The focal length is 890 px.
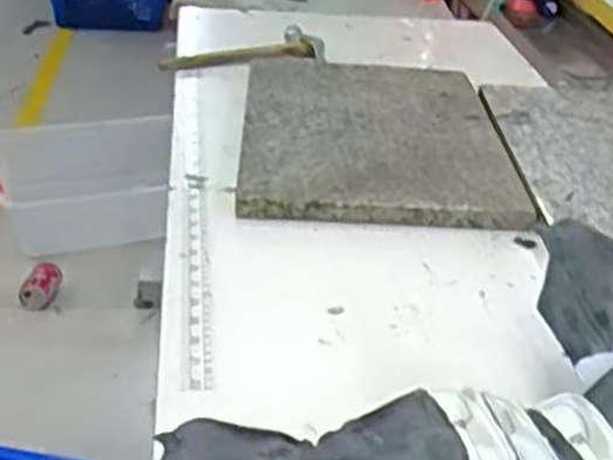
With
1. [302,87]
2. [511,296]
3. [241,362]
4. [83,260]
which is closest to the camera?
[241,362]

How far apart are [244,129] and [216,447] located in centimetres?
52.1

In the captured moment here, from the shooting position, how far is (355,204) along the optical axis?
2.806 feet

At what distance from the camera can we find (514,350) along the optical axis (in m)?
0.706

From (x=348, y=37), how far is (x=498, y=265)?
602 mm

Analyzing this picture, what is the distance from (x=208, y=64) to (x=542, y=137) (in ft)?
1.507

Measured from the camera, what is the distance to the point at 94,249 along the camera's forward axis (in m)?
1.961

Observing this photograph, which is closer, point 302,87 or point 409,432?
point 409,432

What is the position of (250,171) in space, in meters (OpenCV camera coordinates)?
(-0.056, -0.059, 0.893)

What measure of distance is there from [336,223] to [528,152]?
10.34 inches

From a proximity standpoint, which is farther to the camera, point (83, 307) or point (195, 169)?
point (83, 307)

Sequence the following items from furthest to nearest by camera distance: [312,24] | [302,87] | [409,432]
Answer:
1. [312,24]
2. [302,87]
3. [409,432]

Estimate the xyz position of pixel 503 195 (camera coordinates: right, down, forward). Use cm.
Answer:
(19.9, -3.5, 88.4)

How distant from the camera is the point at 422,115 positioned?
1.038 meters

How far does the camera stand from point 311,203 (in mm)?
852

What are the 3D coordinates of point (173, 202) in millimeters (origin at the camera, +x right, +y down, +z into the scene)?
(-130, -28, 884)

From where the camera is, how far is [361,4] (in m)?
1.738

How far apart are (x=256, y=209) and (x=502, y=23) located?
0.781m

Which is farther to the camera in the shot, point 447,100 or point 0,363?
point 0,363

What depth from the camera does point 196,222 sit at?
850 millimetres

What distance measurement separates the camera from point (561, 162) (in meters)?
0.949

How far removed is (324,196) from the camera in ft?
2.802

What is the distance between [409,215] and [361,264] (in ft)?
0.296
